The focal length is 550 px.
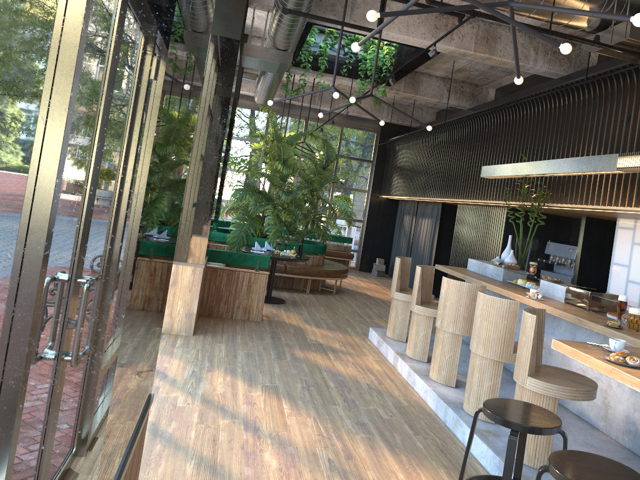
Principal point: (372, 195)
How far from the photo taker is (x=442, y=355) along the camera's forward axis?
17.0 ft

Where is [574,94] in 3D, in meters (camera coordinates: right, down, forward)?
(2.43, -1.22, 6.71)

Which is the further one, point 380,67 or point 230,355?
point 380,67

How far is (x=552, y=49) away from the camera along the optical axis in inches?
309

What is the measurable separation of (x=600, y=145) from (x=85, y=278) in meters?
5.86

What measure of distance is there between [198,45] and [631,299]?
6.34m

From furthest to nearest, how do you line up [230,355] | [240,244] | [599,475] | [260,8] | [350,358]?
[240,244] → [260,8] → [350,358] → [230,355] → [599,475]

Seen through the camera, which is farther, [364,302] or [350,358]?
[364,302]

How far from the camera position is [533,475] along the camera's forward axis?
350 centimetres

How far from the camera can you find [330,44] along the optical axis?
10.1 metres

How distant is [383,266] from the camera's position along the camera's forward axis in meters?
14.2

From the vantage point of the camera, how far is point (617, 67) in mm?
5752

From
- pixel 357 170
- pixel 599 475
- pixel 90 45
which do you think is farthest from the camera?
pixel 357 170

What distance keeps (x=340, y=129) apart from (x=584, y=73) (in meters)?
8.08

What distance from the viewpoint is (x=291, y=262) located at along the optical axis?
1015 cm

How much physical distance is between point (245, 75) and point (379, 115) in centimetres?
355

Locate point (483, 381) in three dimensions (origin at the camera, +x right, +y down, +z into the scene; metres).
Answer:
(0.87, 1.47, 4.37)

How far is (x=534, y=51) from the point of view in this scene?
779 cm

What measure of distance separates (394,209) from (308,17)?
398 inches

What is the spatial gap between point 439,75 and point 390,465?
27.4ft

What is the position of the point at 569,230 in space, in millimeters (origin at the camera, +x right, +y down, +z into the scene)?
(3278, 590, 9272)

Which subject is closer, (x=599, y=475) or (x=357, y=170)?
(x=599, y=475)

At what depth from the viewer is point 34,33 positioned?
1.19m
